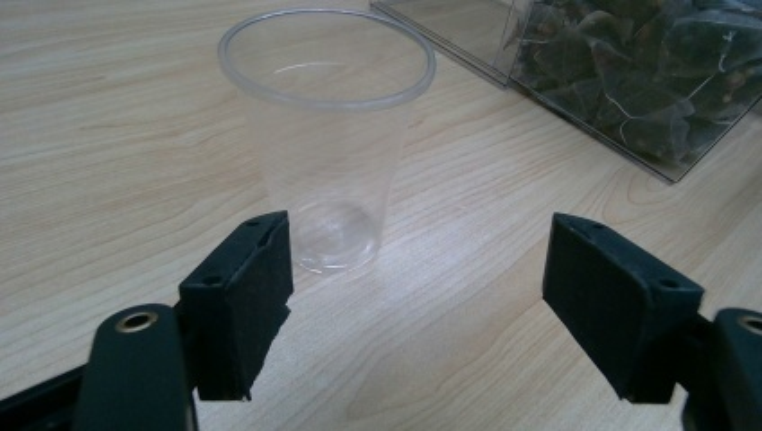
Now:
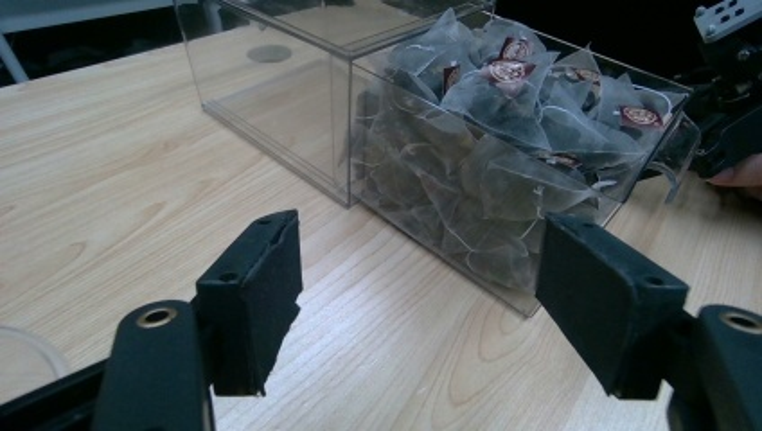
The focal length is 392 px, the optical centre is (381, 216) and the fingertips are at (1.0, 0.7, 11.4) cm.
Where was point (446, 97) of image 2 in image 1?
out of view
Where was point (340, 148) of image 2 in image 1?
[511, 31]
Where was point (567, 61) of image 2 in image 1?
out of view
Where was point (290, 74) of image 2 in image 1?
out of view
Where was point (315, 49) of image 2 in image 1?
out of view
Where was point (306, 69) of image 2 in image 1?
out of view
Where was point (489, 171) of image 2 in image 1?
[676, 26]
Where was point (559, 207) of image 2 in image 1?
[745, 56]
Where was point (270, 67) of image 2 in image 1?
out of view
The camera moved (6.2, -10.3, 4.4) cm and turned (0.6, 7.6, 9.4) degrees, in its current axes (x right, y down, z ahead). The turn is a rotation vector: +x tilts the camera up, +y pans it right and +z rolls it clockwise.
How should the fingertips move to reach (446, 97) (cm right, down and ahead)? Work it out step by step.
Match in image 1: out of view, so can't triangulate
Depth by eye ≈ 18.3 cm
Right of the camera = (x - centre x) * depth / focal length = (446 - 381) * 18.3 / 392 = 3.0 cm
Down from the camera = (y - centre y) * depth / focal length = (97 - 216) * 18.3 / 392 = -5.6 cm
Offset = (right, down, depth) - fingertips = (3.0, -5.6, 18.3) - (1.0, 0.7, 11.4) = (2.0, -6.3, 6.9) cm
Between the fingers? no
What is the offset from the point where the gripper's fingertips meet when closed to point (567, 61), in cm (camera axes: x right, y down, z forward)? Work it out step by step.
Match in image 1: out of view, so can't triangulate
Depth by eye ≈ 26.0 cm
Right of the camera ≈ 12.5 cm
Down from the camera ≈ -10.3 cm
Offset = (right, down, depth) - fingertips = (12.5, -10.3, 26.0) - (1.0, 0.7, 11.4) = (11.5, -11.0, 14.6) cm
Between the fingers? no
